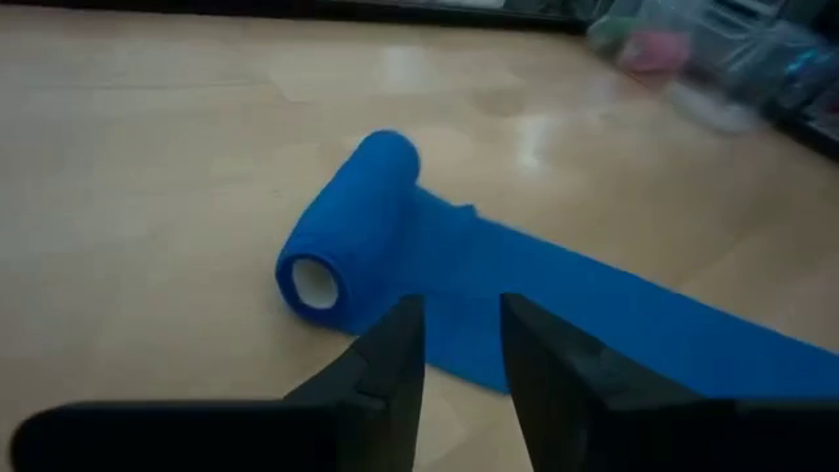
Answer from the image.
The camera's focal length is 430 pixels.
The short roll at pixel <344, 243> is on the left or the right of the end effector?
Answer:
Left for the short roll at pixel <344, 243>.
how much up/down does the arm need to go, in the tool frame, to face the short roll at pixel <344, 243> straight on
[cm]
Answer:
About 0.3 cm up.
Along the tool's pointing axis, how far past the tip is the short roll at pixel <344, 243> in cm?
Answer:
Approx. 4.3 cm.
